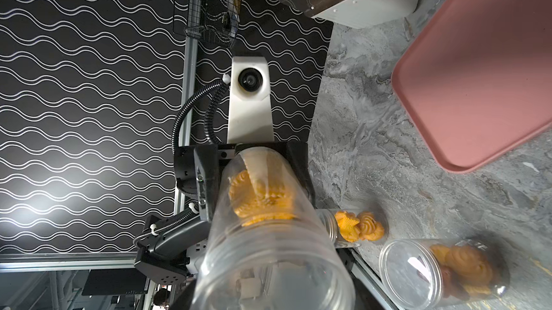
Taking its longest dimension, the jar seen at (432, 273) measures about 0.138 m.
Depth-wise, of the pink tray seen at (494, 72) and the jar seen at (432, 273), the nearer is the jar.
